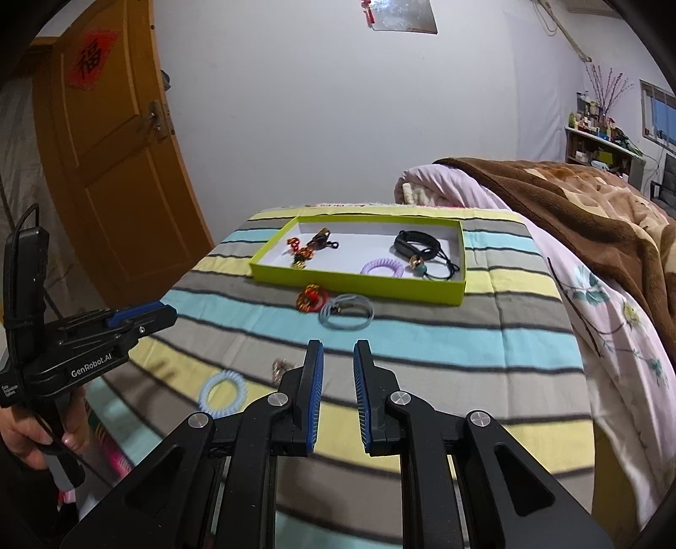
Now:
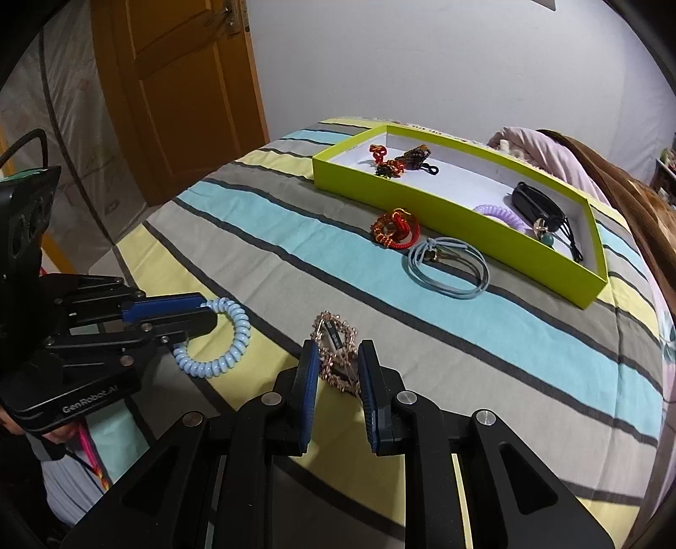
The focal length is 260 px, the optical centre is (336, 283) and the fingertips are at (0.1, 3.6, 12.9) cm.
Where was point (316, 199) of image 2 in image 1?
[257, 291]
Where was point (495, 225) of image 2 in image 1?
[373, 278]
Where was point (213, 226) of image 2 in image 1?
[194, 324]
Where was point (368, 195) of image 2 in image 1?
[290, 280]
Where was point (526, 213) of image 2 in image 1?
[406, 253]
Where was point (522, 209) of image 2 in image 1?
[403, 252]
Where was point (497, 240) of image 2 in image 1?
[377, 286]
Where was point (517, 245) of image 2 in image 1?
[391, 285]
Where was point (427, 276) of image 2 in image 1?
[334, 323]
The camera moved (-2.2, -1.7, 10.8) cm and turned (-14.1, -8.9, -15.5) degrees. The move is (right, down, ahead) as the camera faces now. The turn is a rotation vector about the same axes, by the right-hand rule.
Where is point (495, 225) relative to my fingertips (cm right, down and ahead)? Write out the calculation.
In image 1: (373, 278)
Lens distortion: too large to triangulate
Depth by eye: about 15.1 cm
Right of the camera: about 10.9 cm
Down from the camera: about -4.0 cm
Offset = (right, down, depth) - fingertips = (10.9, -4.0, 15.1) - (0.1, 3.6, 12.9) = (10.8, -7.6, 2.2) cm
Between the fingers? no
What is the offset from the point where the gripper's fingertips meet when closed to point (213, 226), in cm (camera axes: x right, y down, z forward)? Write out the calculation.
In image 1: (194, 324)
Lens distortion: too large to triangulate
Depth by eye: about 22.1 cm
Right of the camera: about -11.5 cm
Down from the camera: about -5.4 cm
Offset = (right, down, depth) - fingertips = (-11.5, -5.4, 22.1) - (0.1, 3.6, 12.9) = (-11.6, -9.0, 9.2) cm
Between the fingers? no
